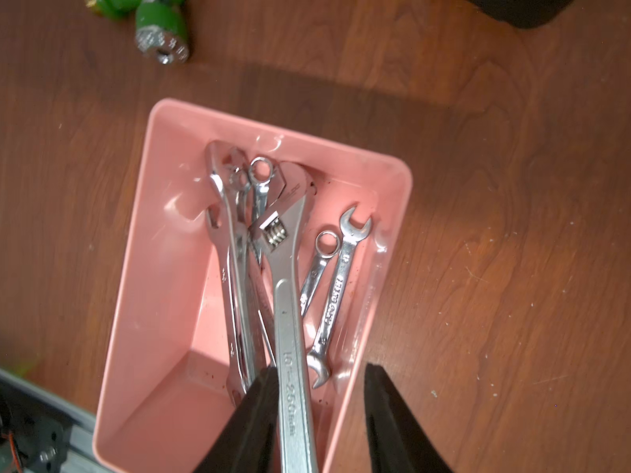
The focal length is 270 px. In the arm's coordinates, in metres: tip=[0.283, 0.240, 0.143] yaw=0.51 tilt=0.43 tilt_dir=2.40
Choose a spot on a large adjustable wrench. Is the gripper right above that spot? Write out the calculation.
Large adjustable wrench: at (277, 229)
Where the gripper would land: (351, 289)
Error right in the image: about -0.055 m
Error up in the image: about 0.048 m
Image right, in the arm's axes = (cos(yaw), sin(yaw)) = (cos(0.51), sin(0.51)) = (0.873, 0.488)
Image up, in the arm's axes = (-sin(yaw), cos(yaw)) = (-0.488, 0.873)
Move = error right * image right + error up * image up = -0.055 * (0.873, 0.488) + 0.048 * (-0.488, 0.873) = (-0.071, 0.015) m
New position = tip + move = (0.283, 0.240) + (-0.071, 0.015) = (0.212, 0.255) m
Length of the move = sqrt((-0.071)^2 + 0.015^2) = 0.073 m
Lined up (within 0.02 m)? 0.073 >= 0.02, so no
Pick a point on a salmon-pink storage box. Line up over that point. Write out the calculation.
Salmon-pink storage box: at (166, 408)
Where the gripper would land: (351, 289)
Error right in the image: about -0.149 m
Error up in the image: about -0.091 m
Image right, in the arm's axes = (cos(yaw), sin(yaw)) = (cos(0.51), sin(0.51)) = (0.873, 0.488)
Image up, in the arm's axes = (-sin(yaw), cos(yaw)) = (-0.488, 0.873)
Move = error right * image right + error up * image up = -0.149 * (0.873, 0.488) + (-0.091) * (-0.488, 0.873) = (-0.086, -0.152) m
New position = tip + move = (0.283, 0.240) + (-0.086, -0.152) = (0.197, 0.088) m
Length of the move = sqrt((-0.086)^2 + (-0.152)^2) = 0.175 m
Lined up to begin with (within 0.02 m)? 0.175 >= 0.02, so no
